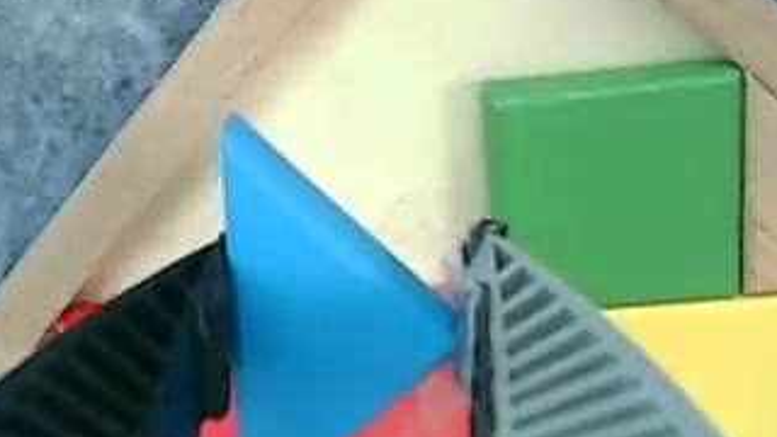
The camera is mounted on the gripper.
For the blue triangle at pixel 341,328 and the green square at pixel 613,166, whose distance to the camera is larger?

green square

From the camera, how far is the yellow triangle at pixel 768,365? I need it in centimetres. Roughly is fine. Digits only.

17

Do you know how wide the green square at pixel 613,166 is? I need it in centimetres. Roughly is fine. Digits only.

4

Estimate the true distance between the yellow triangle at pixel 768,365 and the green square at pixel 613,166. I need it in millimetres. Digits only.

41

